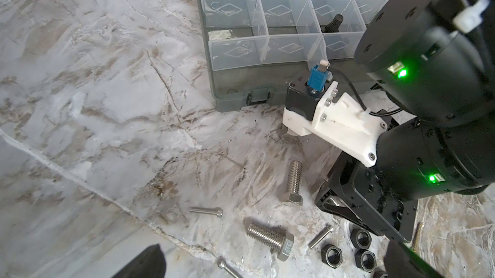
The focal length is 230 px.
Someone sees this photo directly on a screen. Which half, left or right, should they look at to find the black nuts seen at <330, 255>? Answer: right
Would the test x < width / 2 evaluate to true for the black nuts seen at <330, 255>? Answer: no
Compared with the black bolt seen at <333, 23>, does the screws seen at <271, 238> need the focus ring turned more toward infinity? Answer: no
Suppose someone pokes the black bolt seen at <333, 23> so it slides right in the picture; does it go toward the centre or away from the centre of the frame? Answer: away from the centre
